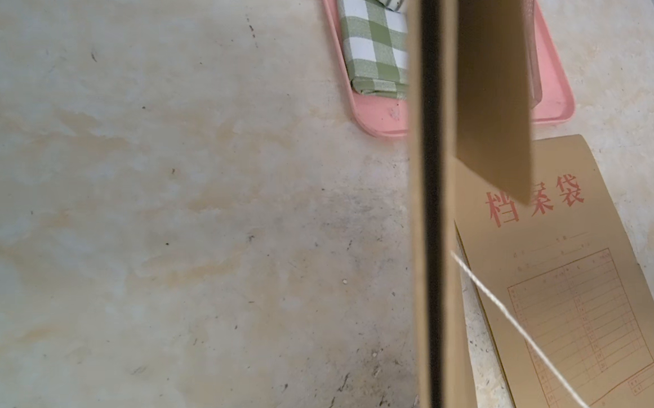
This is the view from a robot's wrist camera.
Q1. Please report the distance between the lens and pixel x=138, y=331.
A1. Approximately 11.8 in.

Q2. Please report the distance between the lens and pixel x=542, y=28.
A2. Approximately 18.8 in.

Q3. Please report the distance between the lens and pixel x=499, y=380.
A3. Approximately 12.7 in.

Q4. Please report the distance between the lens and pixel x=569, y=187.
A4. Approximately 16.0 in.

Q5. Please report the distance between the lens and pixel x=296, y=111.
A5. Approximately 14.7 in.

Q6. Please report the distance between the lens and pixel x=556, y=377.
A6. Approximately 13.0 in.

